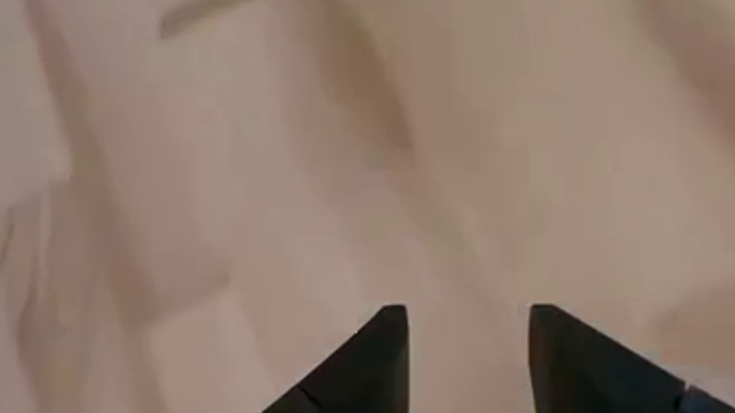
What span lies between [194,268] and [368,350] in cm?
20.3

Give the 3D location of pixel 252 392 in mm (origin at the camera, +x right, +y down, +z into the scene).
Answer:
(-44, 73, 256)

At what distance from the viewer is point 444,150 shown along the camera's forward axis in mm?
270

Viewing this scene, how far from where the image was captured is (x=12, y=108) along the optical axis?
1.035ft

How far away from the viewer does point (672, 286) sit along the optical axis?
237 millimetres

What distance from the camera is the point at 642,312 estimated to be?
237 millimetres

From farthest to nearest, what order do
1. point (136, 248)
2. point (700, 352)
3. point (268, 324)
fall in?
point (136, 248) → point (268, 324) → point (700, 352)

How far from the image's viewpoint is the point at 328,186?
0.902ft

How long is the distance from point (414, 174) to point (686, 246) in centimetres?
11.1

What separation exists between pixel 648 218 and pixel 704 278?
1.20 inches

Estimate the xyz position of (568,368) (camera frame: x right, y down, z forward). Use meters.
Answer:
(0.027, 0.022, 0.084)

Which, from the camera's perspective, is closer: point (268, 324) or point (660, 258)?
point (660, 258)

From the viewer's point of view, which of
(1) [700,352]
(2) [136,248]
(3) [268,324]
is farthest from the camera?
(2) [136,248]

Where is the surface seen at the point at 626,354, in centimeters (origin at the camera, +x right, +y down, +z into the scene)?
(3.4, 1.9, 8.2)

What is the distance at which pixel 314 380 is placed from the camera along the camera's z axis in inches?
2.95

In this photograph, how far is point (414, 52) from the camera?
28.6 cm

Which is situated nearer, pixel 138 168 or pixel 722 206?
pixel 722 206

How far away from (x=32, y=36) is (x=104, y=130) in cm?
6.8

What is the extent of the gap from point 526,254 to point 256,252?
0.361 feet

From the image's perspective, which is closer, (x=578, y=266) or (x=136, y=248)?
(x=578, y=266)

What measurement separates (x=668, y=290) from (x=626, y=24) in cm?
11.5

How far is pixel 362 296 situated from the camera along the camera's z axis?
0.848 feet

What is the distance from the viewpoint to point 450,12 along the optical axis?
0.288 meters
